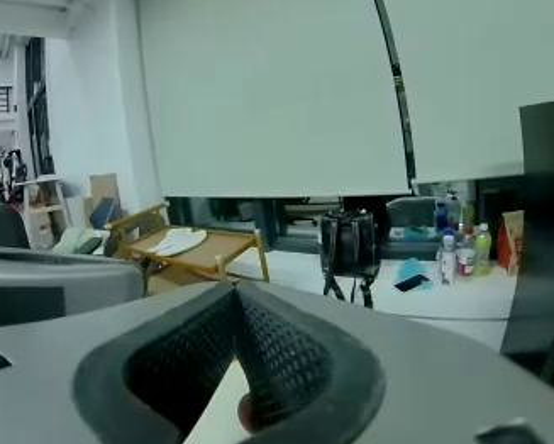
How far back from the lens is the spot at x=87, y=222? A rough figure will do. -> about 216 centimeters
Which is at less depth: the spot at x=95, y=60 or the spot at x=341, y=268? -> the spot at x=341, y=268
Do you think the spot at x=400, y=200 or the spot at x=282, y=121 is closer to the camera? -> the spot at x=282, y=121
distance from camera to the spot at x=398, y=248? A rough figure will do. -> about 123 centimeters
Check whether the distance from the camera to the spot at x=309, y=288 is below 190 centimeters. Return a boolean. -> true
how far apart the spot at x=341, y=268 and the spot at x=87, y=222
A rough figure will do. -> about 235 centimeters
